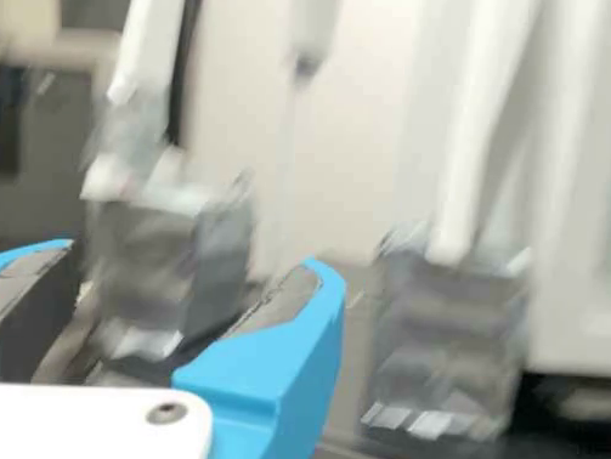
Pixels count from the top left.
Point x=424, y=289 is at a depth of 330 mm.
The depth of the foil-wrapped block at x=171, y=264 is 413 mm.
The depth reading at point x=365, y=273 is 756 mm.
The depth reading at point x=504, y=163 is 403 mm.
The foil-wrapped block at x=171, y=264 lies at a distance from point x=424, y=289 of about 196 mm.
